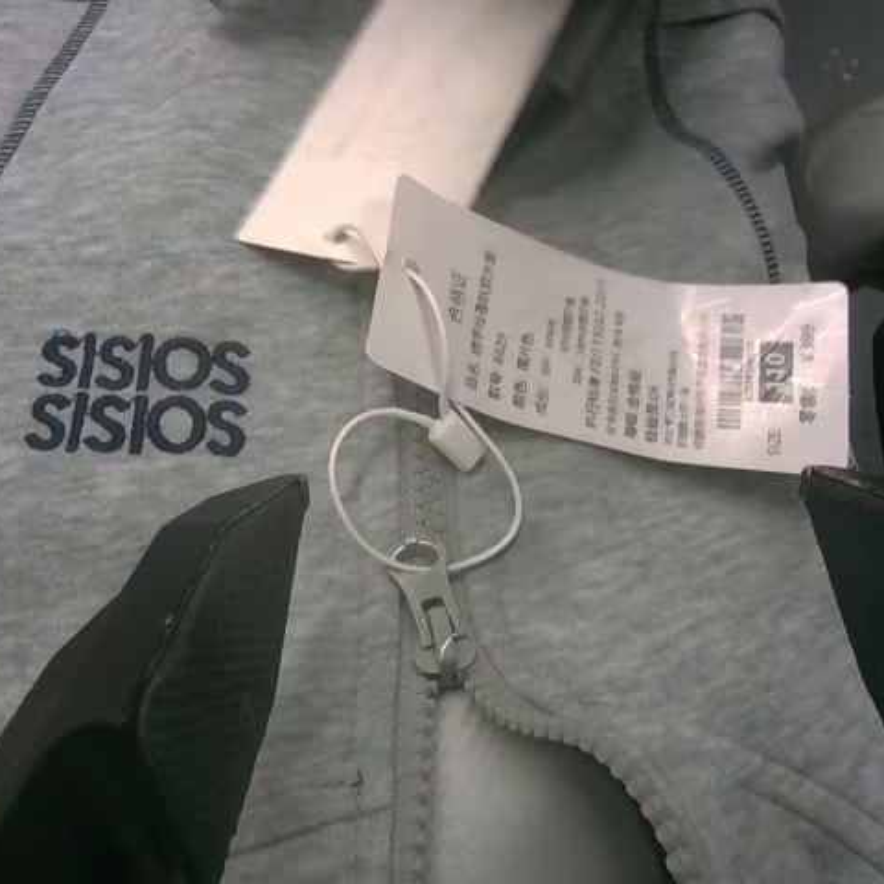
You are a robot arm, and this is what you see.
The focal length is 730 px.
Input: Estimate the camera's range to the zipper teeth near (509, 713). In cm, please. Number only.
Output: 12.4
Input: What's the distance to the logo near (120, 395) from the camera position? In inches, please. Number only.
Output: 5.5
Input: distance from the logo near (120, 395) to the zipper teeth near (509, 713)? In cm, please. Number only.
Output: 9.4
